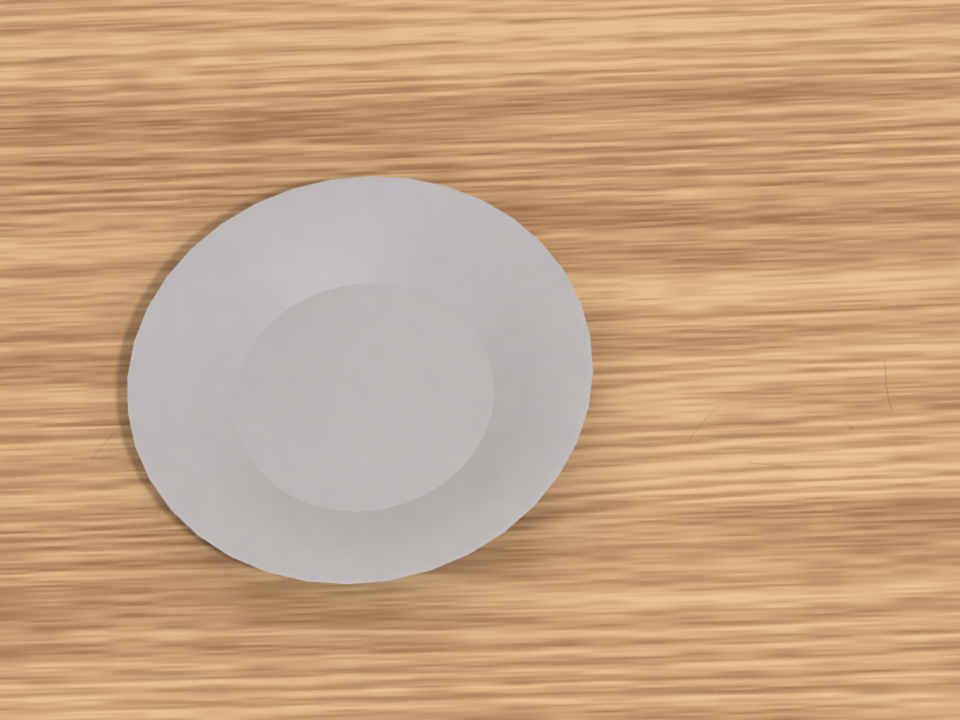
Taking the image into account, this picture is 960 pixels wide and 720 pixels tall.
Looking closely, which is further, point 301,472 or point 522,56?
point 522,56

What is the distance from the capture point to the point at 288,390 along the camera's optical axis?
1.380m

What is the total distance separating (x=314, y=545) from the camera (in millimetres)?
1337

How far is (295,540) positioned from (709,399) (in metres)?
0.160

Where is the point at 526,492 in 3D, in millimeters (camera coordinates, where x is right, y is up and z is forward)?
(16, -47, 1335)

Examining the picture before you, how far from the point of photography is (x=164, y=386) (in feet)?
4.502

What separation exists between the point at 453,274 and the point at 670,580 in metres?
0.147

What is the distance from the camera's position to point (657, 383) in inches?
54.08

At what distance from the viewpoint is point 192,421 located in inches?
53.89

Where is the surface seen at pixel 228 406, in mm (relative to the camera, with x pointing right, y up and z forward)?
(-92, -17, 1378)

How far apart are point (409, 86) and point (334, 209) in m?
0.072

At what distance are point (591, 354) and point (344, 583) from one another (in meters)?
0.125

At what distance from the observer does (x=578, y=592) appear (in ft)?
4.377

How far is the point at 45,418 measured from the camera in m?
1.387

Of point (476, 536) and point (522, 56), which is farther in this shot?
point (522, 56)

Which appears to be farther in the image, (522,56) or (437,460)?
(522,56)

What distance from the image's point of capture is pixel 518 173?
4.671 feet

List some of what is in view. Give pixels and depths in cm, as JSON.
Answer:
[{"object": "plate", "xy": [359, 380], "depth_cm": 138.0}]
